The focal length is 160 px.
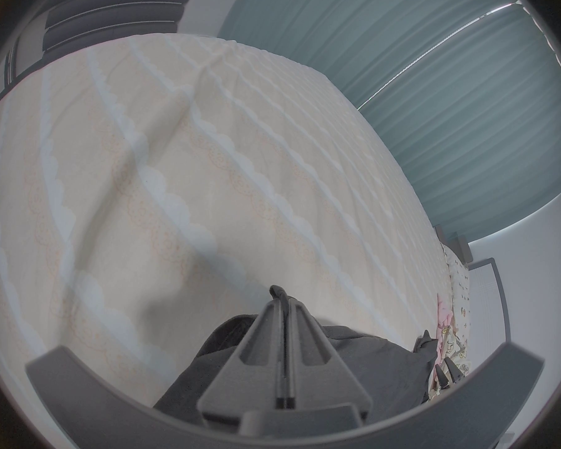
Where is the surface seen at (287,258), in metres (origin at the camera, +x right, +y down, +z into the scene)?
(0.006, 0.030, 0.141)

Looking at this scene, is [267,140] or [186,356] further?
[267,140]

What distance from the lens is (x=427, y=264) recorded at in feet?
1.447

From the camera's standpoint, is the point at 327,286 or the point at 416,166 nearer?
the point at 327,286

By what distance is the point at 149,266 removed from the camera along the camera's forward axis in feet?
0.270

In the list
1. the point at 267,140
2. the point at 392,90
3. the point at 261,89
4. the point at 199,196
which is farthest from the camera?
the point at 392,90

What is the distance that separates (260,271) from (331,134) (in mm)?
320

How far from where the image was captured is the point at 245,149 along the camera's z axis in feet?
0.521

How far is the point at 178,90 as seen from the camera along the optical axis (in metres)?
0.126

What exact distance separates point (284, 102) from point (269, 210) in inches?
9.76

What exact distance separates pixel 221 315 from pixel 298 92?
458 mm

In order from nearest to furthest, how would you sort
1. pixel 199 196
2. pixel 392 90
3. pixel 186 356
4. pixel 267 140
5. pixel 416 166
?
pixel 186 356
pixel 199 196
pixel 267 140
pixel 392 90
pixel 416 166

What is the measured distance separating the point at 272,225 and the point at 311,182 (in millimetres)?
90

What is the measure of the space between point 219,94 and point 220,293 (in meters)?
0.237

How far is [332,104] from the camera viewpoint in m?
0.462

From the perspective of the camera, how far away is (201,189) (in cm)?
11.9

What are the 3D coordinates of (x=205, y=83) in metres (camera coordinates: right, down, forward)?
(-0.102, -0.187, 0.158)

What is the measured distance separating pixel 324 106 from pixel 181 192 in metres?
0.466

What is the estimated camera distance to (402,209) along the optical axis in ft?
1.429

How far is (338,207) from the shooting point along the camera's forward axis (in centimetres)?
21.4

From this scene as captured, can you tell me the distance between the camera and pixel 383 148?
0.698 m

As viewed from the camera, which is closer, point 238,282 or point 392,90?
point 238,282

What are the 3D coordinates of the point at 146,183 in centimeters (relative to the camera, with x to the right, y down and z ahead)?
(-9.8, -2.9, 9.5)
